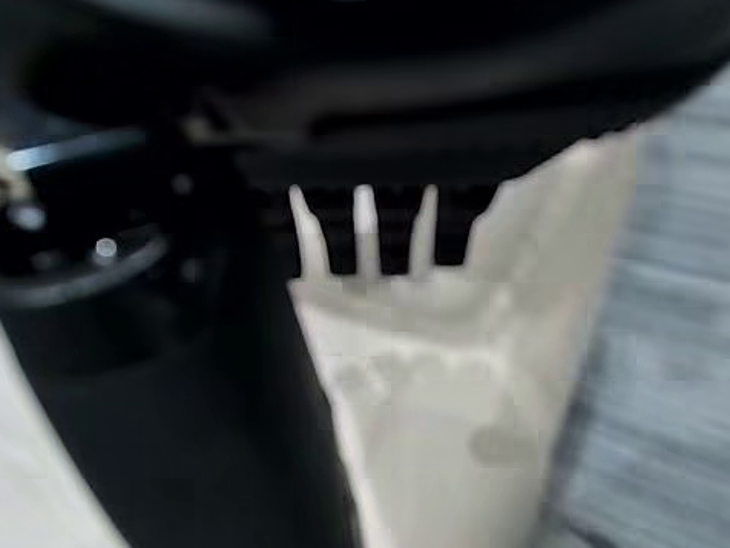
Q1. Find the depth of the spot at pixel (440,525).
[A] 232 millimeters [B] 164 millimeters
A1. A

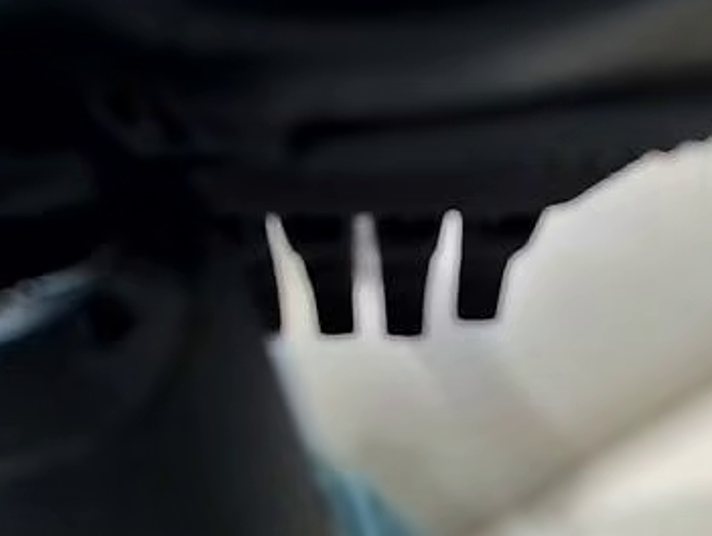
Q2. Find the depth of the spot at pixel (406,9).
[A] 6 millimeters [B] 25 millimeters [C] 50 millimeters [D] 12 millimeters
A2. C

